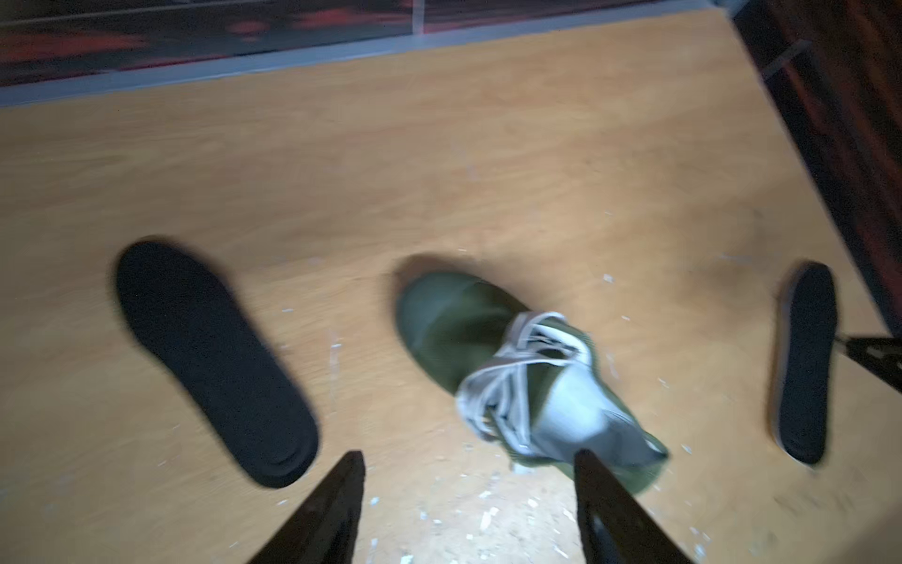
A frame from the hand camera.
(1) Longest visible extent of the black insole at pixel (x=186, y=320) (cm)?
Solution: I make the black insole at pixel (x=186, y=320) about 23.5 cm.
